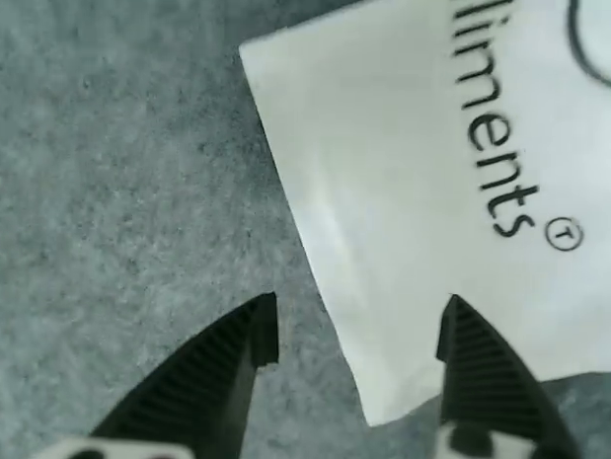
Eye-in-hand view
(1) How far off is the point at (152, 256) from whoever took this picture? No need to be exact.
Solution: ~17 cm
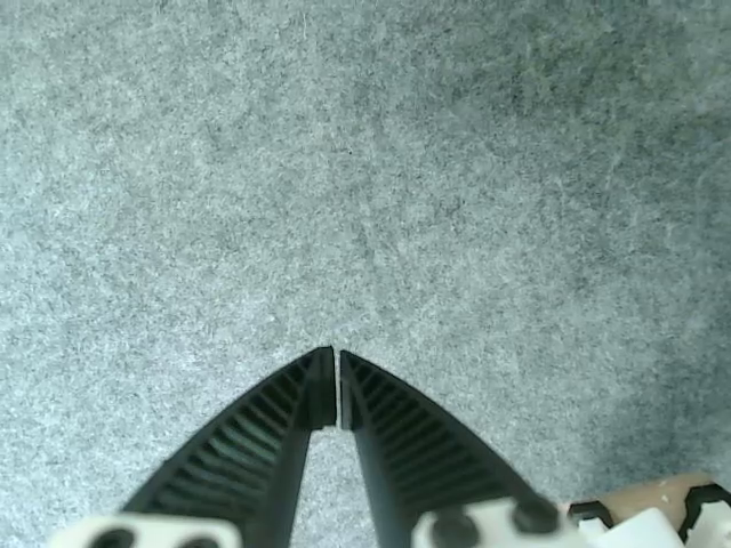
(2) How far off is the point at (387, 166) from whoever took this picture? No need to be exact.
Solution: ~23 cm
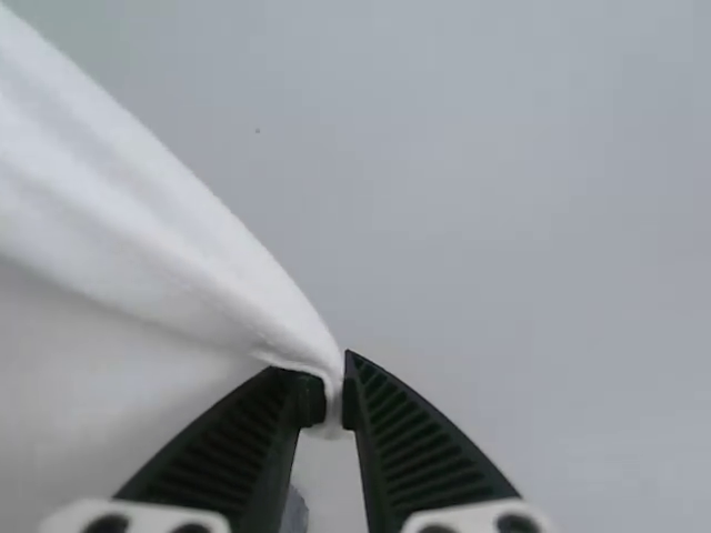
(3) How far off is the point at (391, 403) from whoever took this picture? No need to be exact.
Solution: ~10 cm
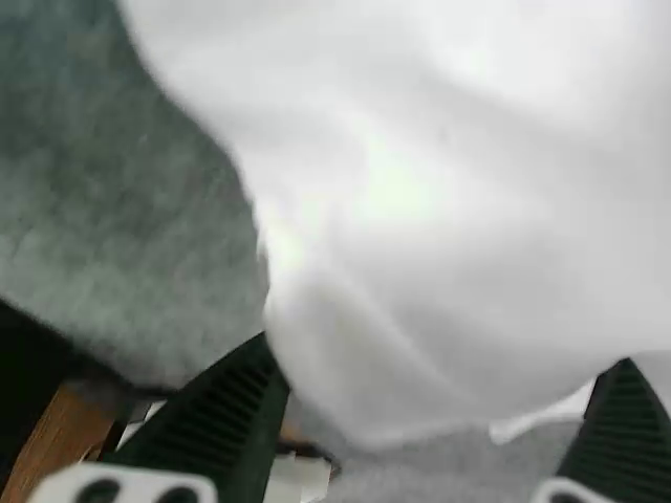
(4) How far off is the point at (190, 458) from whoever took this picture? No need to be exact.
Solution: ~8 cm
